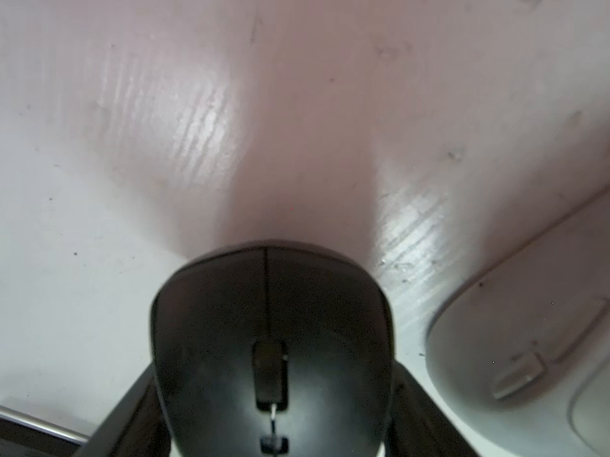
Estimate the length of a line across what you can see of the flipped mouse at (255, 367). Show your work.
Real span ≈ 5.6 cm
Opposite edges: (154, 367), (392, 367)
Apparent span = 392 - 154 = 238 px
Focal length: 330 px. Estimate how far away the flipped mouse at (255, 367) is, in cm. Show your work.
Distance from the camera = focal length · real span / apparent span = 330 · 5.6 / 238 = 7.8 cm
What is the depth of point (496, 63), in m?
0.07
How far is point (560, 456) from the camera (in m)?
0.08
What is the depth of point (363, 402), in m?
0.07
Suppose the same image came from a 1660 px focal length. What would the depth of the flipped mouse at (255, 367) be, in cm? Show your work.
Distance from the camera = focal length · real span / apparent span = 1660 · 5.6 / 238 = 39.1 cm
